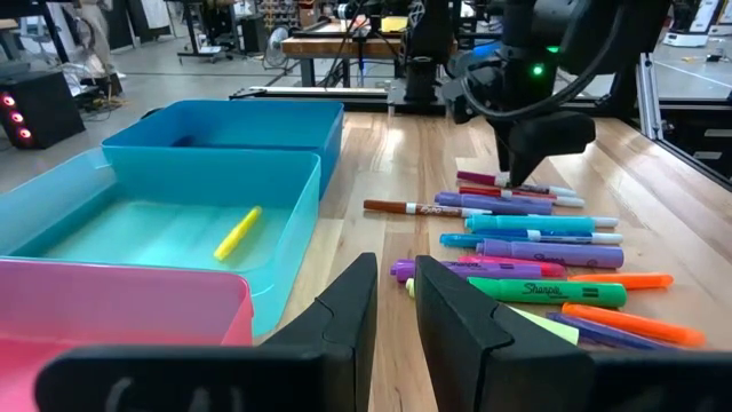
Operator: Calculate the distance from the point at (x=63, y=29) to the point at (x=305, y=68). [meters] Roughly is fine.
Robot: Estimated: 3.36 m.
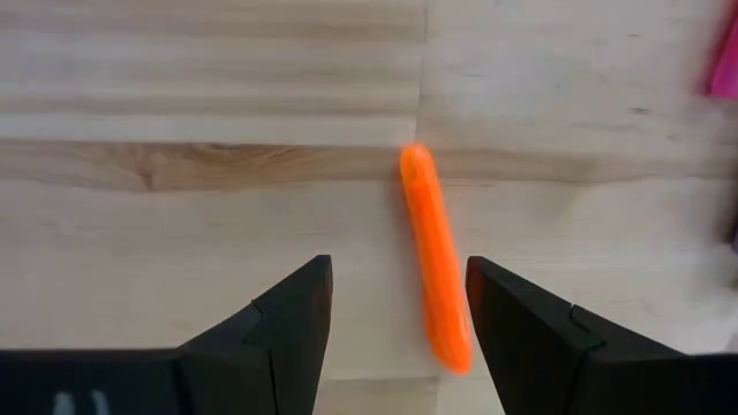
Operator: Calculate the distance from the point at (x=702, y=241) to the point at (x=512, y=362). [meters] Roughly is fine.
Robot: Estimated: 0.13 m.
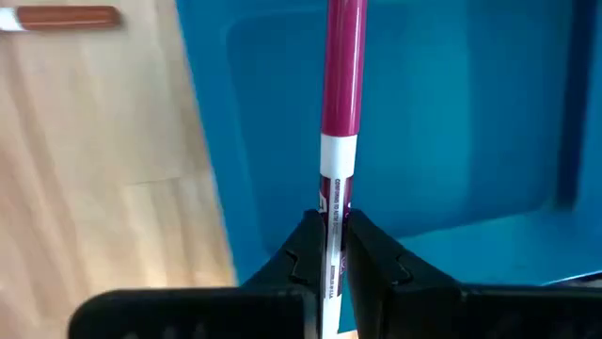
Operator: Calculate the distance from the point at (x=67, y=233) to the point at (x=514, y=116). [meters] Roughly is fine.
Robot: Estimated: 0.31 m.
